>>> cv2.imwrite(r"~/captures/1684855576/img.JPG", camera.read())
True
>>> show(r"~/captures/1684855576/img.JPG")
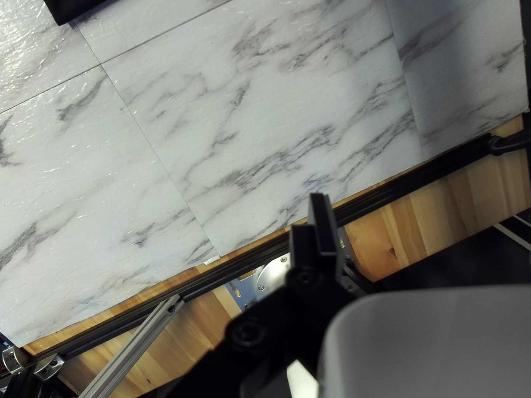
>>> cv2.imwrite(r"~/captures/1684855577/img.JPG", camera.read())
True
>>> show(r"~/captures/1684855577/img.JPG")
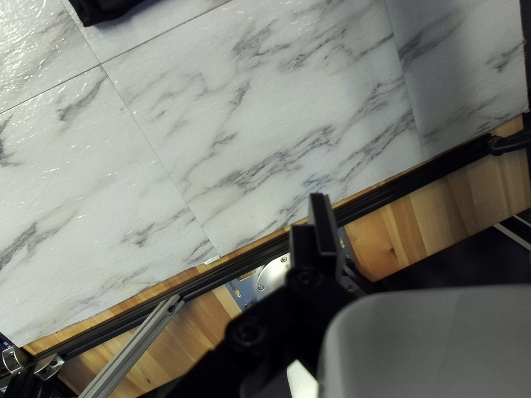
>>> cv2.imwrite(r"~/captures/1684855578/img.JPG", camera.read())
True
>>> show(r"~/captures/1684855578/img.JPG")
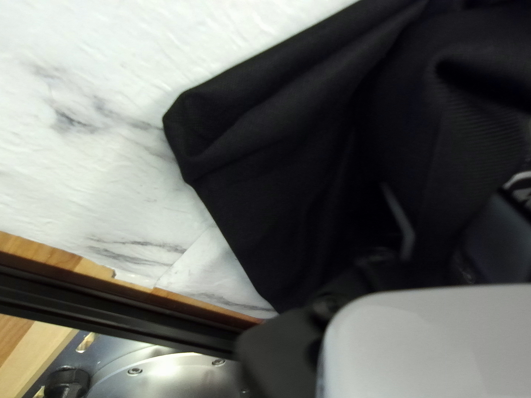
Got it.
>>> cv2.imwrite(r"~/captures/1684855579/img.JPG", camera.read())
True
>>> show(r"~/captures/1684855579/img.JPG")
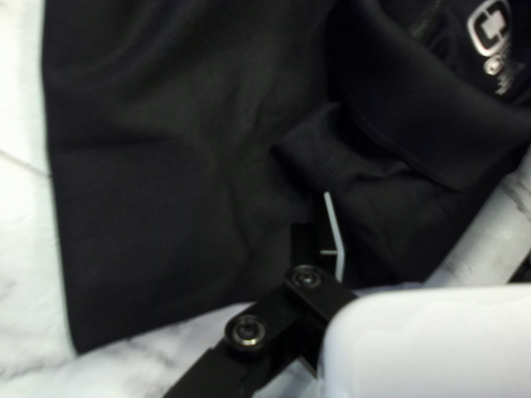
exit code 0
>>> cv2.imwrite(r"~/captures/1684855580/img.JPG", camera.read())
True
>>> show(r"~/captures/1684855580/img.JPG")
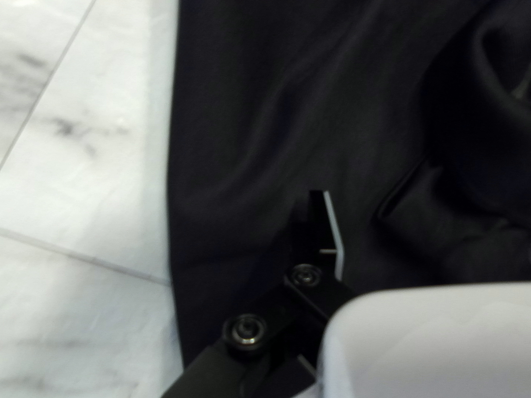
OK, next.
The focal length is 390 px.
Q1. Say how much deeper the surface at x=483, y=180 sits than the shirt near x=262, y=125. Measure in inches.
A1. 1.2 inches

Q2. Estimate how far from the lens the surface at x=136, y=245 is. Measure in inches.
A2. 6.2 inches

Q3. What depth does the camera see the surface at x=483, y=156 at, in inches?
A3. 6.8 inches

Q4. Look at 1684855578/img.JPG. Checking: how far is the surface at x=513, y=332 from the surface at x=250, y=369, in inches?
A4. 2.1 inches

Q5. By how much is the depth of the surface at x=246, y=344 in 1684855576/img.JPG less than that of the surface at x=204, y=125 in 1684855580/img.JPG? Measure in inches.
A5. 2.0 inches

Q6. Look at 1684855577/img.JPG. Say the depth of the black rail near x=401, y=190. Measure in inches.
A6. 20.8 inches

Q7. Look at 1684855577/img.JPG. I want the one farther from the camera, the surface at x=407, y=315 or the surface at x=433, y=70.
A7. the surface at x=433, y=70

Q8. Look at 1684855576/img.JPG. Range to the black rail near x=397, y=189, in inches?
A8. 20.8 inches

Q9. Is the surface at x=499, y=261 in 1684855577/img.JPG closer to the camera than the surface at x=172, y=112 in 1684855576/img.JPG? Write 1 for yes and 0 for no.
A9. 0

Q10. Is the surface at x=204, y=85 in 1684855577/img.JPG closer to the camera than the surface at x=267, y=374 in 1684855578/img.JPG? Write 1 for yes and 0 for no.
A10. 0

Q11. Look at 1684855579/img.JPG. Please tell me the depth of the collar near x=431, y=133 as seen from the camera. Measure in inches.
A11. 7.3 inches

